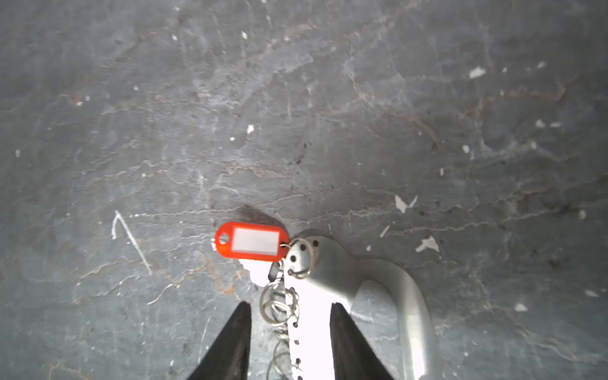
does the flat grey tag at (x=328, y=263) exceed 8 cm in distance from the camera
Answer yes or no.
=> yes
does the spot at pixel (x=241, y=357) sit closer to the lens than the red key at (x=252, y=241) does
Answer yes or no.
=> yes
